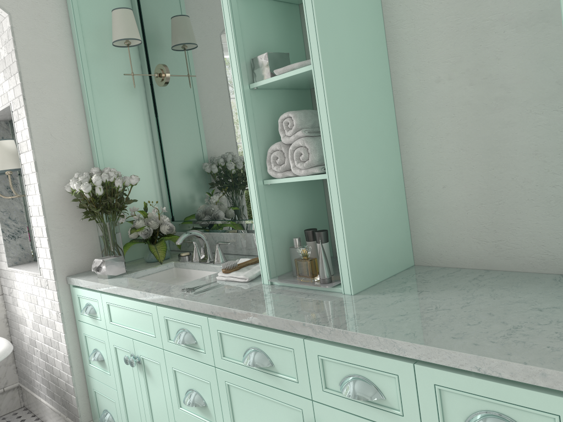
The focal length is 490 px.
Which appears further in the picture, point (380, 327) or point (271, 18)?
point (271, 18)

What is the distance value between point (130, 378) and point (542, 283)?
2060 mm

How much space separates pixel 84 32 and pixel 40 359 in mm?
2257

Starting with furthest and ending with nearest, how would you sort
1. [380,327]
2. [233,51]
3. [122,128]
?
[122,128], [233,51], [380,327]

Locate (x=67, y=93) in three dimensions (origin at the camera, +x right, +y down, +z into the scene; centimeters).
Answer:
(-135, -61, 308)

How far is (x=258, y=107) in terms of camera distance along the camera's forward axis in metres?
2.12

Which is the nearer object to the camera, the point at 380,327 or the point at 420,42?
the point at 380,327

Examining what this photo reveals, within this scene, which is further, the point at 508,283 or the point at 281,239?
the point at 281,239

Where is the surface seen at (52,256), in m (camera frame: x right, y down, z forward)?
(-1.39, 0.40, 2.96)

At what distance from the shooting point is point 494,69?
1.75m

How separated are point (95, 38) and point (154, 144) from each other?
0.78 m

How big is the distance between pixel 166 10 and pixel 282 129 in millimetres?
1585

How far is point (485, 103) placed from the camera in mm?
1786

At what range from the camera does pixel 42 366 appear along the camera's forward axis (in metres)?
3.39

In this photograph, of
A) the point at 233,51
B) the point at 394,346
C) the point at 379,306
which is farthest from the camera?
the point at 233,51

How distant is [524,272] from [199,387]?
4.60ft

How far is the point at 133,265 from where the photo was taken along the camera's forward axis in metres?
3.08

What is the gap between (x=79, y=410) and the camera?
3.03m

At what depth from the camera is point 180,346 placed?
7.12ft

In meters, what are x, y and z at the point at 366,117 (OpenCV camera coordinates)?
(0.33, -0.28, 1.91)

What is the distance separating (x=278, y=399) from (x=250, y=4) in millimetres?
1609

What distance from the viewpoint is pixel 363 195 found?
73.6 inches
